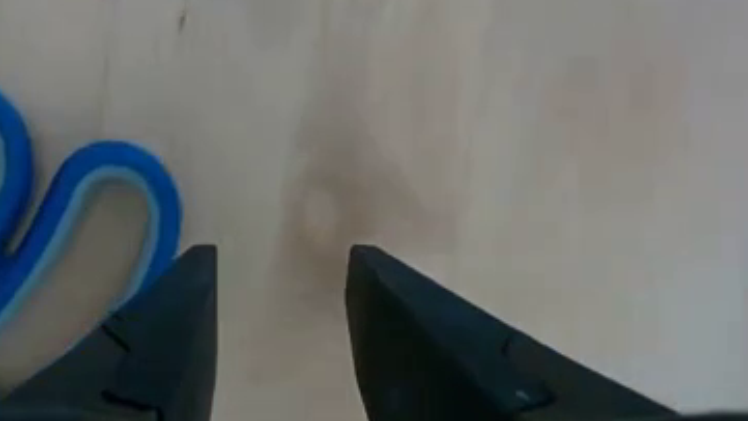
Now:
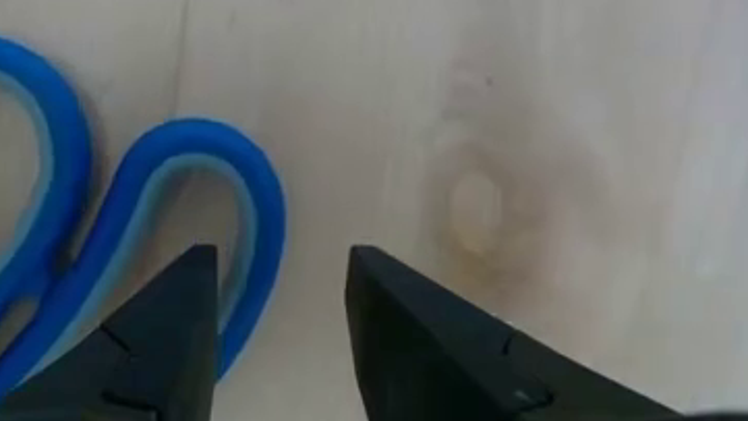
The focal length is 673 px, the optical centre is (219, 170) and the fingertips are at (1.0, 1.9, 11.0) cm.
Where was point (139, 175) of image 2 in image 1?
[71, 182]
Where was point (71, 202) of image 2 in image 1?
[16, 203]
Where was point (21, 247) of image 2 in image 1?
out of view
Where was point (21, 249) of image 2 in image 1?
out of view
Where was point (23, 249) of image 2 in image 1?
out of view
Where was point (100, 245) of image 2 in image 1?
[38, 237]
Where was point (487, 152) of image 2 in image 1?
[329, 173]
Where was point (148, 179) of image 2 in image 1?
[77, 186]
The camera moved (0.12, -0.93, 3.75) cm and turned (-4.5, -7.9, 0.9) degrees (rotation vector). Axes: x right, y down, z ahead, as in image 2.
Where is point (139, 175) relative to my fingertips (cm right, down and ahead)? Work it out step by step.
Match in image 1: (71, 182)
Lens distortion: small
With the camera's turn undone = (71, 182) rotated by (4.5, 7.9, -0.9) degrees = (166, 131)
Disparity in y = 131 − 175 = -44 px
Pixels from centre = 131 − 170 = -39 px
Depth = (focal length × move down − pixels from centre × move ahead) ÷ disparity = (673 × (-0.93) − (-39) × 3.75) ÷ (-44) = (-625.89 − (-146.25)) ÷ (-44) = -479.64 ÷ (-44) = 10.9 cm
Right of the camera = (x − centre x) × depth ÷ focal length = (139 − 219) × 10.9 ÷ 673 = -1.3 cm
Down from the camera = (y − centre y) × depth ÷ focal length = (175 − 170) × 10.9 ÷ 673 = 0.1 cm
Offset = (right, down, depth) − fingertips = (-1.3, 0.1, 10.9) − (1.0, 1.9, 11.0) = (-2.3, -1.8, -0.1) cm
Is that point where the fingertips would close? maybe
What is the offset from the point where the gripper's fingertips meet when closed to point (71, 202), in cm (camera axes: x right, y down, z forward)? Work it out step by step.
Match in image 1: (16, 203)
Lens distortion: small
With the camera's turn undone = (16, 203) rotated by (4.5, 7.9, -0.9) degrees = (114, 152)
Disparity in y = 152 − 202 = -50 px
Pixels from centre = 152 − 170 = -18 px
Depth = (focal length × move down − pixels from centre × move ahead) ÷ disparity = (673 × (-0.93) − (-18) × 3.75) ÷ (-50) = (-625.89 − (-67.5)) ÷ (-50) = -558.39 ÷ (-50) = 11.2 cm
Right of the camera = (x − centre x) × depth ÷ focal length = (71 − 219) × 11.2 ÷ 673 = -2.5 cm
Down from the camera = (y − centre y) × depth ÷ focal length = (202 − 170) × 11.2 ÷ 673 = 0.5 cm
Offset = (right, down, depth) − fingertips = (-2.5, 0.5, 11.2) − (1.0, 1.9, 11.0) = (-3.5, -1.4, 0.2) cm
Is that point where the fingertips would close? maybe
